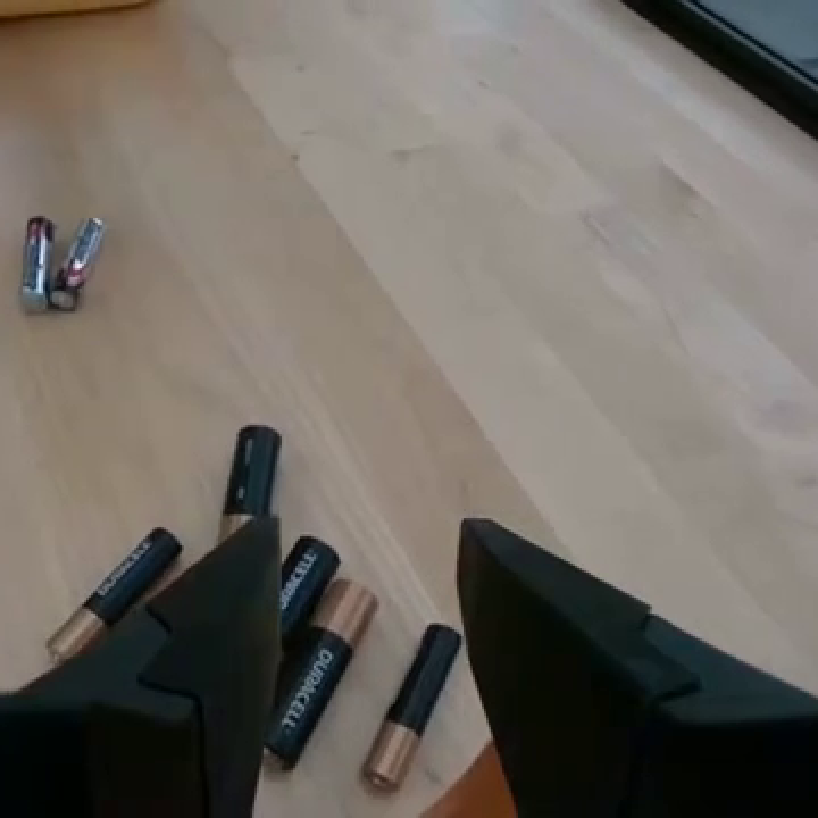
Operator: How do I get my jaws over to the dark-and-copper AA battery located at (316,662)? Need all three directions.
Robot: left 8 mm, then down 66 mm, then forward 55 mm
Operator: What would it take, sideways and vertically, for the arm to point at the black-and-copper battery located at (151,557)?
Robot: left 52 mm, then down 49 mm
Operator: Distance the end effector must still advance to draw level with the black-and-copper battery located at (151,557)?
Robot: about 76 mm
Operator: Determine the axial distance between the fingertips and the small battery located at (39,226).
Robot: about 185 mm
Operator: In the wrist camera image, what side-to-side and up-down translation aligns the tool tip with the small battery located at (39,226)?
Robot: left 109 mm, then up 26 mm
